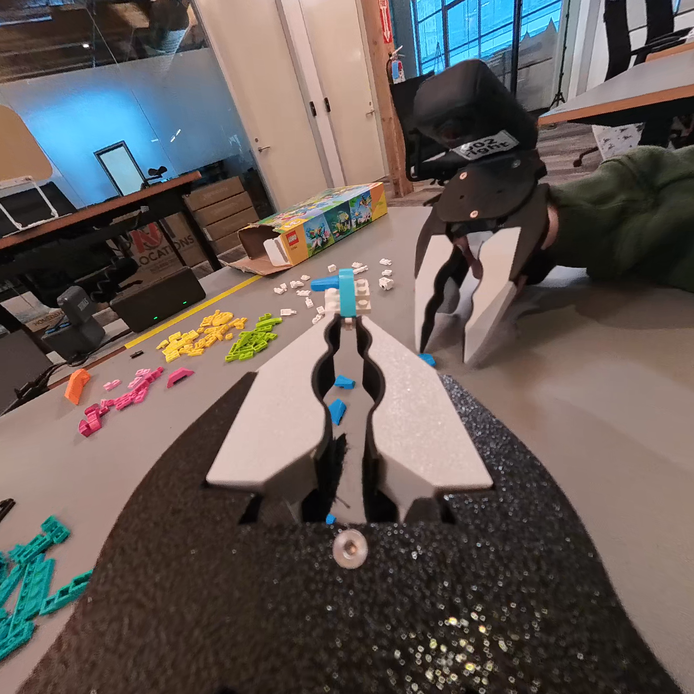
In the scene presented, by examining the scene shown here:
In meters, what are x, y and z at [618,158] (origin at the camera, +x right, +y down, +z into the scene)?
(0.206, -0.143, 0.221)

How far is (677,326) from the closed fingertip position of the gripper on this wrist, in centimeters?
23.7

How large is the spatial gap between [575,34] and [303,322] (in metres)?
7.19

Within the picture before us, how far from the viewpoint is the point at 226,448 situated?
0.233 ft

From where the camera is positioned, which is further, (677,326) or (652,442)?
(677,326)

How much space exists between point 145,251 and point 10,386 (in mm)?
3553

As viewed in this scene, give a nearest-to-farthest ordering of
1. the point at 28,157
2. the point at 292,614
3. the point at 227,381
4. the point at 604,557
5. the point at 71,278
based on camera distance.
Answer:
the point at 292,614
the point at 604,557
the point at 227,381
the point at 28,157
the point at 71,278

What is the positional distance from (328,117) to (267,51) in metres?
0.92

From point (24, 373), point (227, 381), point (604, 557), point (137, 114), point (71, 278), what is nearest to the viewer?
point (604, 557)

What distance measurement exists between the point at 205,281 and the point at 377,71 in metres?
3.48

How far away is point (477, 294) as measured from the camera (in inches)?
8.46

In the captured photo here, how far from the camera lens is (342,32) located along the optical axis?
3764 millimetres

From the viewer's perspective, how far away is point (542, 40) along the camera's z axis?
462.0 cm

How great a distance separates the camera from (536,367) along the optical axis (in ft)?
0.69

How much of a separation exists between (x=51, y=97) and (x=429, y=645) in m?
4.22

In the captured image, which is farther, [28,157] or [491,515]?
[28,157]

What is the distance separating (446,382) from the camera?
3.62 inches

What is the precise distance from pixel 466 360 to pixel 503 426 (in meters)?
0.15

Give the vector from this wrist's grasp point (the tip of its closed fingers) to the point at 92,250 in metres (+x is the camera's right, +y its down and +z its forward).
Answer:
(-1.712, -0.636, 1.808)

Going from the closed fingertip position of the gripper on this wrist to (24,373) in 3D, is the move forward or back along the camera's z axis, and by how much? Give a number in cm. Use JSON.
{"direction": "forward", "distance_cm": 30.3}

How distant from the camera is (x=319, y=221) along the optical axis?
0.53 metres

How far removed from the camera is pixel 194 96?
3.08 metres

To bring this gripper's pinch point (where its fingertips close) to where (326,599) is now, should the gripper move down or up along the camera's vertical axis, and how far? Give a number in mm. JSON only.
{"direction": "down", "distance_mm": 53}

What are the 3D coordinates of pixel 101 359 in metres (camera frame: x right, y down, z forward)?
(-0.366, 0.019, 0.435)

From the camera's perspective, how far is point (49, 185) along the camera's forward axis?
6.099 feet

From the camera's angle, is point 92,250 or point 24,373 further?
point 92,250

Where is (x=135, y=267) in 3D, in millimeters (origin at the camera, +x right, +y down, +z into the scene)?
(-1347, -507, 1854)
